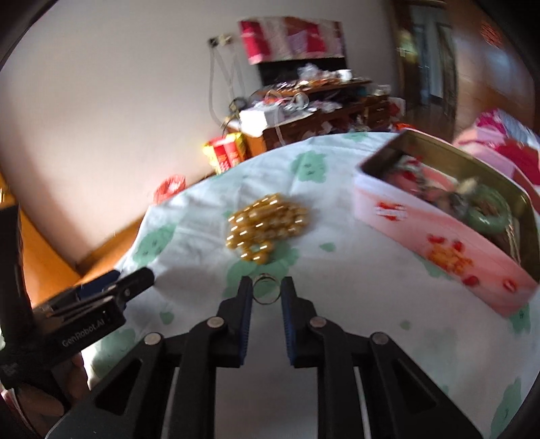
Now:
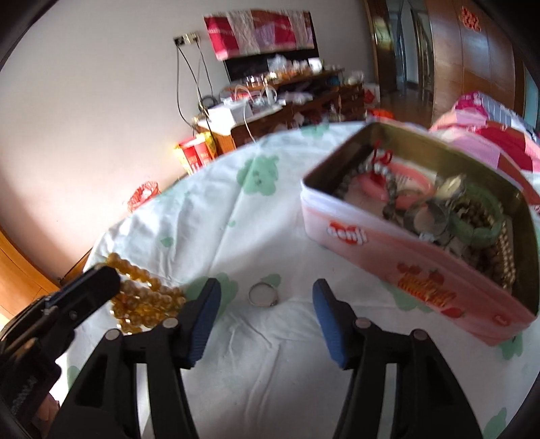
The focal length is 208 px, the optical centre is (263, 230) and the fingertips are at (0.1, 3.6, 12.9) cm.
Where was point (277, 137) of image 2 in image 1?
[322, 138]
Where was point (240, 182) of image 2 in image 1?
[294, 171]
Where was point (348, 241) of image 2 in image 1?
[390, 217]
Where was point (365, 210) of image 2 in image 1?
[407, 192]
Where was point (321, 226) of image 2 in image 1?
[370, 206]
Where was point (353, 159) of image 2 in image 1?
[389, 160]
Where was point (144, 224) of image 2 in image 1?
[200, 200]
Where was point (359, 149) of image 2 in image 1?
[392, 153]
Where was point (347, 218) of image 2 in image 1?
[393, 198]
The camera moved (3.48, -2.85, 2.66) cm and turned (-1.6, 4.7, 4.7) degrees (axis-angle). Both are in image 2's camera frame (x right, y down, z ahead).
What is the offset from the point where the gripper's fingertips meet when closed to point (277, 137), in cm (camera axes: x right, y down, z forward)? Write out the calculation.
Same point in image 1: (322, 138)
Lens distortion: too large to triangulate
Depth: about 26.1 cm
Right of the camera: about 1.9 cm
Down from the camera: about -12.5 cm
Offset = (right, down, depth) - fingertips = (1.9, -12.5, 26.1) - (0.1, 3.6, 12.9) = (1.8, -16.1, 13.2) cm
Is that point where the fingertips would close? no
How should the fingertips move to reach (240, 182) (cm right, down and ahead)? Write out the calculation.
Same point in image 1: (294, 171)
Lens distortion: small
Corrected for the turn = (294, 171) rotated by (1.6, -4.7, -4.7) degrees = (272, 164)
Disparity in x = 272 - 240 = 32 px
Pixels from centre = 272 - 263 = 9 px
Depth = (focal length * move right - pixels from centre * move ahead) / disparity = (208 * 3.48 - 9 * 2.66) / 32 = (723.84 - 23.94) / 32 = 699.9 / 32 = 21.9 cm
Right of the camera = (x - centre x) * depth / focal length = (240 - 263) * 21.9 / 208 = -2.4 cm
Down from the camera = (y - centre y) * depth / focal length = (182 - 230) * 21.9 / 208 = -5.1 cm
Offset = (right, down, depth) - fingertips = (-2.4, -5.1, 21.9) - (0.1, 3.6, 12.9) = (-2.5, -8.7, 9.0) cm
Is that point where the fingertips would close? no
